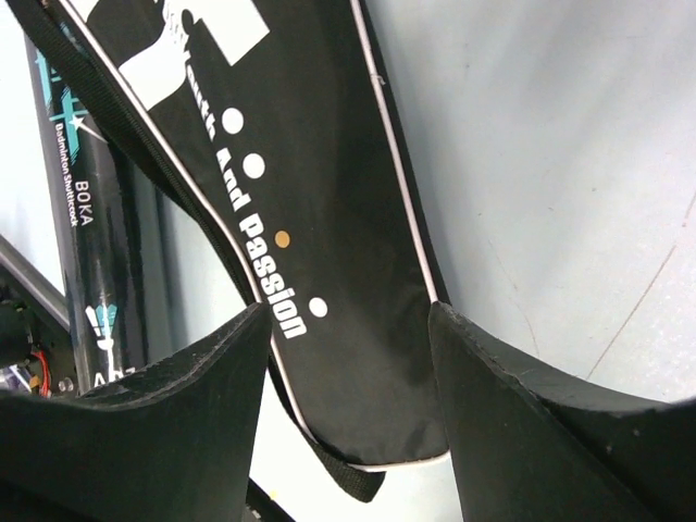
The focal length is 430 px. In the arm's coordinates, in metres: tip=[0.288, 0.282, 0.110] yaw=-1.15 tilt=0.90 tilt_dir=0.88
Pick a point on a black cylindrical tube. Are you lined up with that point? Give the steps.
Black cylindrical tube: pixel (90, 173)
Going straight down, the gripper lands at: (412, 287)
Gap right in the image ≈ -0.199 m
Gap up in the image ≈ 0.062 m
Image right, in the arm's axes = (cos(yaw), sin(yaw)) = (cos(-1.15), sin(-1.15)) = (0.408, -0.913)
Image up, in the arm's axes = (-sin(yaw), cos(yaw)) = (0.913, 0.408)
Move = gap right × image right + gap up × image up = -0.199 × (0.408, -0.913) + 0.062 × (0.913, 0.408) = (-0.025, 0.207) m
Target = tip + move = (0.288, 0.282) + (-0.025, 0.207) = (0.263, 0.489) m
Length of the move = √((-0.025)² + 0.207²) = 0.209 m
Lined up (within 0.02 m)? 0.209 ≥ 0.02, so no
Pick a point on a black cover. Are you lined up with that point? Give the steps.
Black cover: pixel (272, 127)
Going straight down, the gripper lands at: (412, 287)
Gap right in the image ≈ -0.066 m
Gap up in the image ≈ 0.078 m
Image right, in the arm's axes = (cos(yaw), sin(yaw)) = (cos(-1.15), sin(-1.15)) = (0.408, -0.913)
Image up, in the arm's axes = (-sin(yaw), cos(yaw)) = (0.913, 0.408)
Move = gap right × image right + gap up × image up = -0.066 × (0.408, -0.913) + 0.078 × (0.913, 0.408) = (0.044, 0.092) m
Target = tip + move = (0.288, 0.282) + (0.044, 0.092) = (0.332, 0.374) m
Length of the move = √(0.044² + 0.092²) = 0.102 m
Lined up (within 0.02 m)? 0.102 ≥ 0.02, so no
